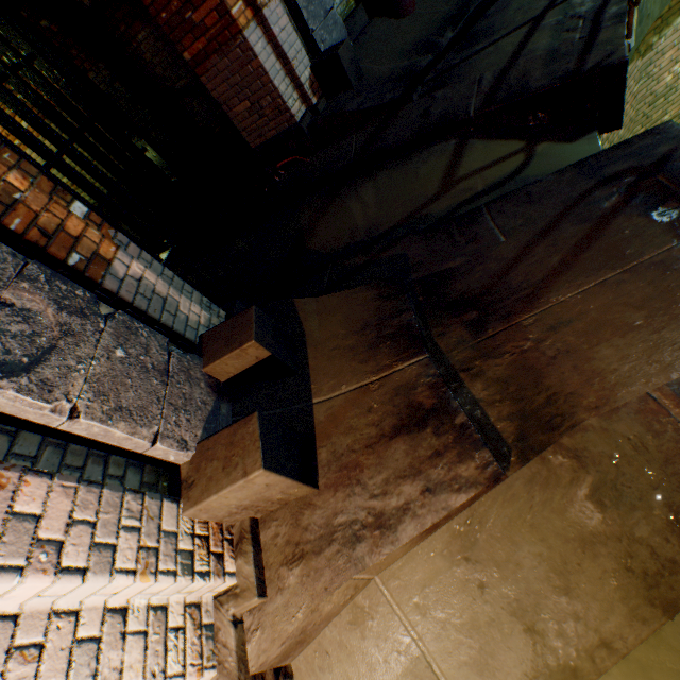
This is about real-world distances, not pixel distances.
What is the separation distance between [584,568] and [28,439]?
2.32 metres

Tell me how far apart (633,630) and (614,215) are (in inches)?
82.5

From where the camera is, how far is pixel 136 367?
1.73 metres

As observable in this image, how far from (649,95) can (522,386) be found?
6.09 meters

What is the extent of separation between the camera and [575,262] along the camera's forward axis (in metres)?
2.04

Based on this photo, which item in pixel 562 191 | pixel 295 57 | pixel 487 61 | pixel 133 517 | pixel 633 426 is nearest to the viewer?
pixel 133 517

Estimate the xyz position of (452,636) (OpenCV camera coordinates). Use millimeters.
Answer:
(497, 1317, 1508)

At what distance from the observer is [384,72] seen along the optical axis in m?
4.60

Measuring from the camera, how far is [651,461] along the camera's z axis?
1.47 meters

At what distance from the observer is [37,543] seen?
1.11 meters

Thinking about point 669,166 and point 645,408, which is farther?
point 669,166

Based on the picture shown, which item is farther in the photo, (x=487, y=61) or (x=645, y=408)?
(x=487, y=61)

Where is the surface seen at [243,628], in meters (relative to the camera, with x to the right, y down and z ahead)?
(-0.46, 1.37, 1.62)

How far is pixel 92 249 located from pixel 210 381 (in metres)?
1.00

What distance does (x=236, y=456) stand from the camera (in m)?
1.64

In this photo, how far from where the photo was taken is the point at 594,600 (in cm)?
136

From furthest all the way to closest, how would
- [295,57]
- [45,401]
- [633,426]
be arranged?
[295,57], [633,426], [45,401]

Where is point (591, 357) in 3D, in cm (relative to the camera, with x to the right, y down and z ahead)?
(129, 9, 174)

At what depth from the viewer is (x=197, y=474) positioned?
171cm

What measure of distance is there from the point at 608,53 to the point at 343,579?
4.45m

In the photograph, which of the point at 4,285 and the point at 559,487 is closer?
the point at 4,285

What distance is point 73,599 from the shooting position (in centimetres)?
123

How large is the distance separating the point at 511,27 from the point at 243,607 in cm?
583
